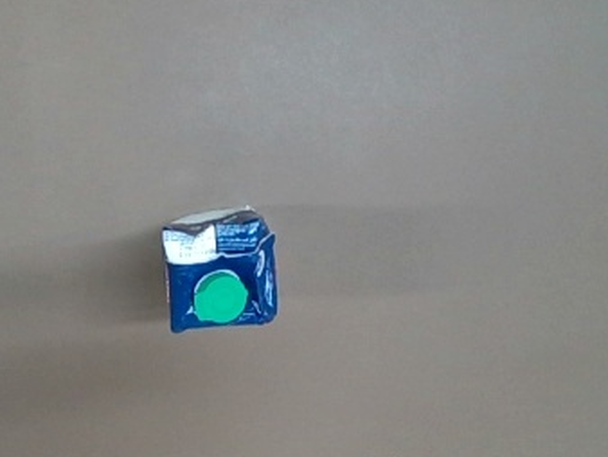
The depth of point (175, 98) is 61.1 centimeters.
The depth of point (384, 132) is 64.1 centimeters.
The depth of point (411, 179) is 64.9 centimeters.
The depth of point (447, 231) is 65.9 centimeters.
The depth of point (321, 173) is 63.7 centimeters.
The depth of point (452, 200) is 65.7 centimeters.
